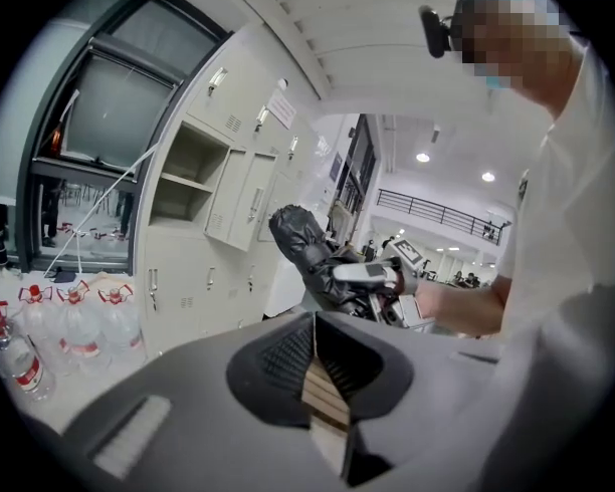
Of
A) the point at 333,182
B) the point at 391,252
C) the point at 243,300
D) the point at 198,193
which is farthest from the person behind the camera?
the point at 333,182

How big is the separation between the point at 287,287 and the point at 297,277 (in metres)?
0.136

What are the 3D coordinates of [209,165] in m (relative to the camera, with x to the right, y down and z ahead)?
(-0.553, -0.454, 0.705)

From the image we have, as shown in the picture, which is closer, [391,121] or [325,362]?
[325,362]

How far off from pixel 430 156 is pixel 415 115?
12.973 ft

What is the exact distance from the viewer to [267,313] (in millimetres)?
1243

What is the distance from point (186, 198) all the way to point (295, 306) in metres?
1.444

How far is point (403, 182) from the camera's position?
4.817m

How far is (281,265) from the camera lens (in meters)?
1.177

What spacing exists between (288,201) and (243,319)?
940 mm

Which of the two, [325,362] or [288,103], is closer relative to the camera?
[325,362]

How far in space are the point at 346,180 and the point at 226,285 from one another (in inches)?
126.45

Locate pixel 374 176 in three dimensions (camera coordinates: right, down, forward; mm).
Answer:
(2313, -2409, 4709)

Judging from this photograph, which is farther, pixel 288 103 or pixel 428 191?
pixel 428 191

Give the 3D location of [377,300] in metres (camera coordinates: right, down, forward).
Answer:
(0.109, 0.086, 0.219)

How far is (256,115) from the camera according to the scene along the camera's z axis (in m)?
0.596

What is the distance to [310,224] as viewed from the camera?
0.250m

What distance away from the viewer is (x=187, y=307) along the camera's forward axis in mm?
639

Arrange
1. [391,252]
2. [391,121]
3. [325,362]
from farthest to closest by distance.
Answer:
[391,121] → [391,252] → [325,362]

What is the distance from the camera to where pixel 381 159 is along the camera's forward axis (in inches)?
176.02

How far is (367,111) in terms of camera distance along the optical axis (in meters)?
1.330

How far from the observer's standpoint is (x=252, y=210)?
59.5 centimetres

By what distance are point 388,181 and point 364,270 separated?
20.071ft
